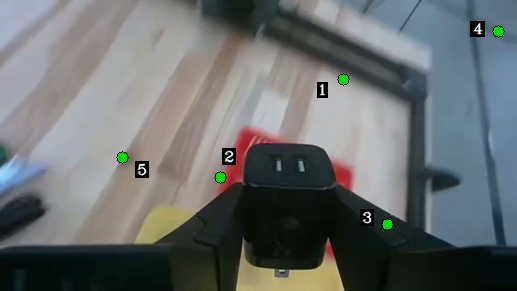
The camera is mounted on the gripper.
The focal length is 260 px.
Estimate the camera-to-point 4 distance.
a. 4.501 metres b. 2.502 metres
b
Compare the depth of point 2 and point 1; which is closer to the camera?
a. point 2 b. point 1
a
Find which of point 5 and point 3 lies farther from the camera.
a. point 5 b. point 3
a
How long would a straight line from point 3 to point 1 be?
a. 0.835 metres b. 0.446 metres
b
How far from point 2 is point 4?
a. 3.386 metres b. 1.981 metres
a
